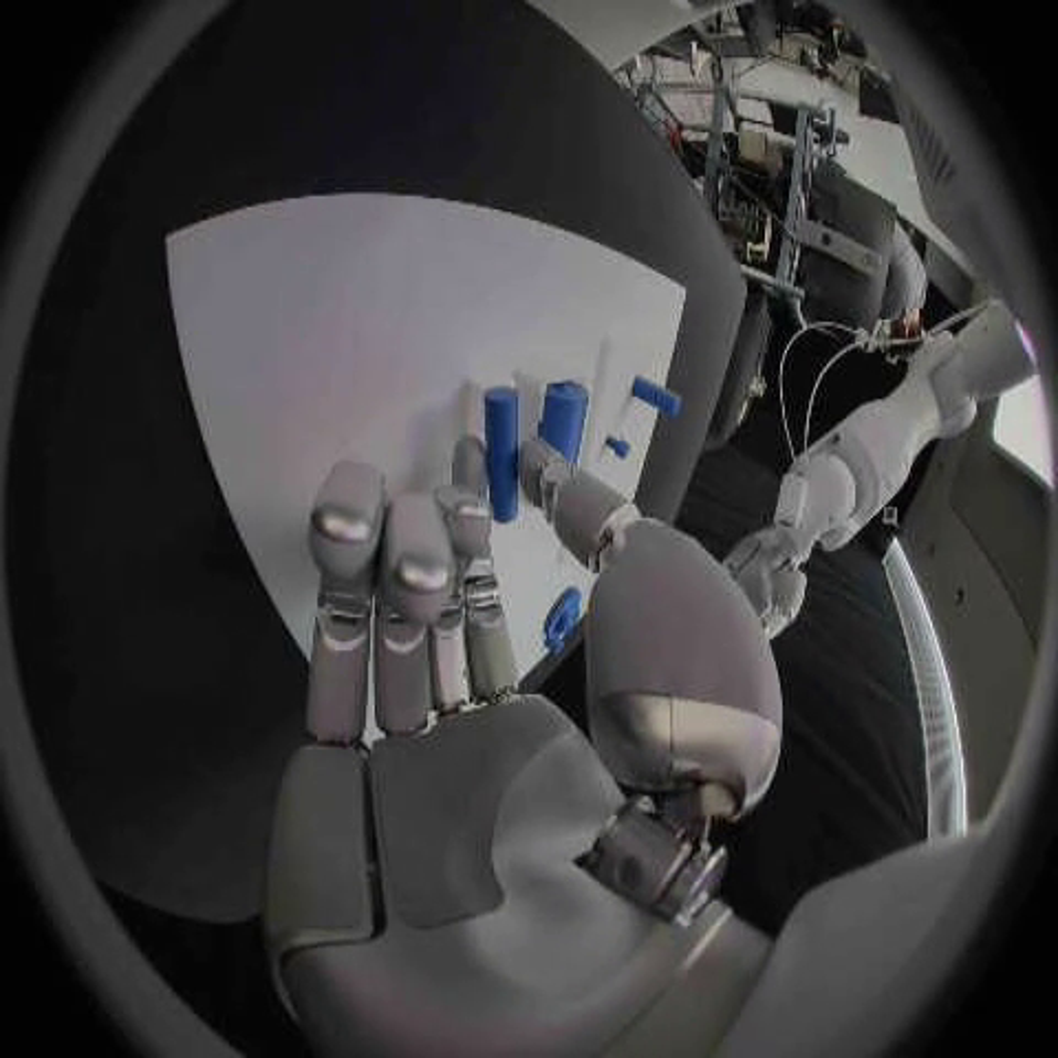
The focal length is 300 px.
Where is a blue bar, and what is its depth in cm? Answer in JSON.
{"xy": [666, 402], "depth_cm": 22.2}
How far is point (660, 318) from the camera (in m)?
0.24
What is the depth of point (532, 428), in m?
0.18
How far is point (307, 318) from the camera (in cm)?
7.5
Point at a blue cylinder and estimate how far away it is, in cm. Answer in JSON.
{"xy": [563, 402], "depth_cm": 14.7}
